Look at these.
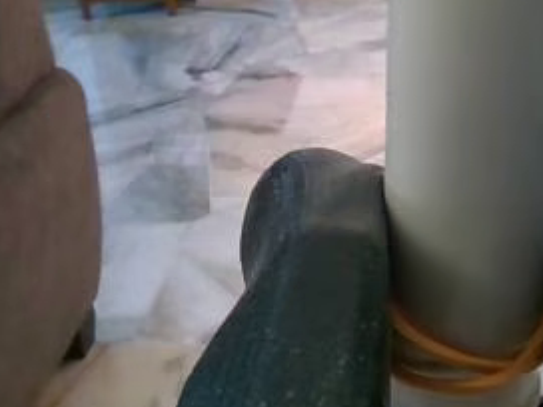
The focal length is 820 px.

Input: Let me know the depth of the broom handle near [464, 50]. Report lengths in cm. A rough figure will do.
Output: 7 cm.
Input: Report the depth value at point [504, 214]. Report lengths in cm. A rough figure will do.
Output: The depth is 8 cm.
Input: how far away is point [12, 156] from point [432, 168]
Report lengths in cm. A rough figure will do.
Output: approx 95 cm
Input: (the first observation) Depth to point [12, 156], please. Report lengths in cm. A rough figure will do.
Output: Around 98 cm.
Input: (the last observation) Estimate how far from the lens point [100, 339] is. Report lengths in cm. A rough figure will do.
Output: Depth: 133 cm.
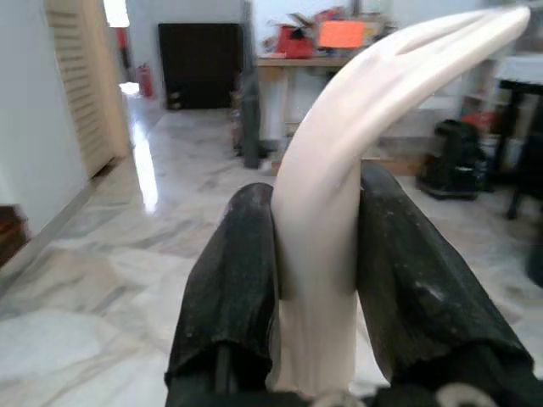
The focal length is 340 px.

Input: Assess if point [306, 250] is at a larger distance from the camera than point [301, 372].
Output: no
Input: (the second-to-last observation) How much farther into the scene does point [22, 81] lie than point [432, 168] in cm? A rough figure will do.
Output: Just about 95 cm.
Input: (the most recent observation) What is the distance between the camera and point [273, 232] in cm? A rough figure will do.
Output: It's roughly 7 cm from the lens.
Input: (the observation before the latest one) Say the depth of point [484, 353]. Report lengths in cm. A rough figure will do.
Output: Its depth is about 9 cm.
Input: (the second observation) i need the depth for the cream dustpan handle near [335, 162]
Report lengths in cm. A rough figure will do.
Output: It's roughly 7 cm from the lens.
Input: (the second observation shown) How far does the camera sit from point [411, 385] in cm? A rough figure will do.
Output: Depth: 7 cm.
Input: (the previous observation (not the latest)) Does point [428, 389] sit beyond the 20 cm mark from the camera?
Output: no
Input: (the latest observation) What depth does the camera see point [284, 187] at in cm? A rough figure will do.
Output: 7 cm from the camera.
